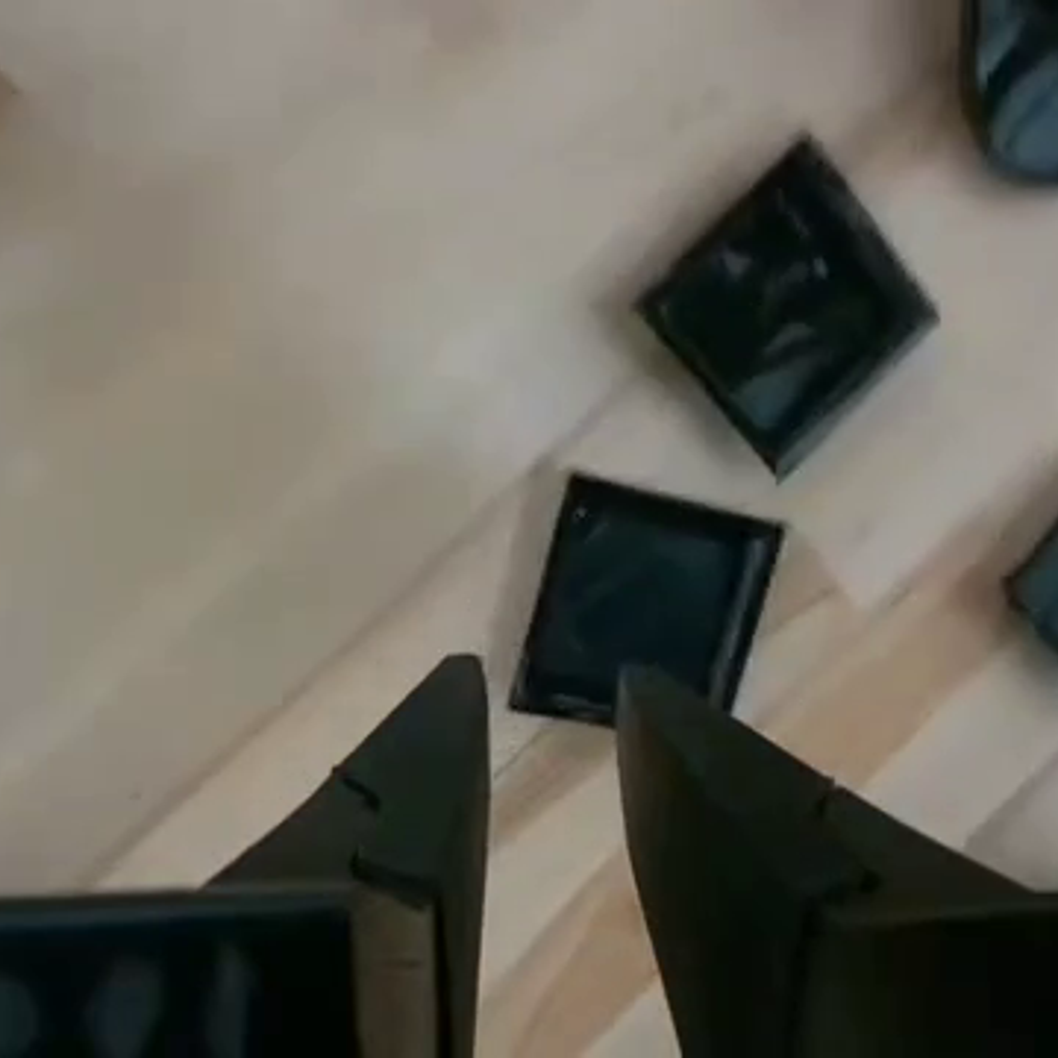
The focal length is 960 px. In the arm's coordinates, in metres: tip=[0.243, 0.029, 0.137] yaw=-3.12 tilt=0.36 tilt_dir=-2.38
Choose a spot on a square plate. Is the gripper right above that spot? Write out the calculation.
Square plate: pixel (645, 598)
Spot straight below the gripper: (375, 555)
Gap right in the picture ≈ 0.069 m
Gap up in the picture ≈ -0.012 m
Picture right, in the arm's axes = (cos(yaw), sin(yaw)) = (cos(-3.12), sin(-3.12)) = (-1.000, -0.022)
Picture up, in the arm's axes = (-sin(yaw), cos(yaw)) = (0.022, -1.000)
Move = gap right × picture right + gap up × picture up = 0.069 × (-1.000, -0.022) + (-0.012) × (0.022, -1.000) = (-0.069, 0.010) m
New position = tip + move = (0.243, 0.029) + (-0.069, 0.010) = (0.174, 0.039) m
Length of the move = √((-0.069)² + 0.010²) = 0.070 m
Lined up (within 0.02 m)? 0.070 ≥ 0.02, so no
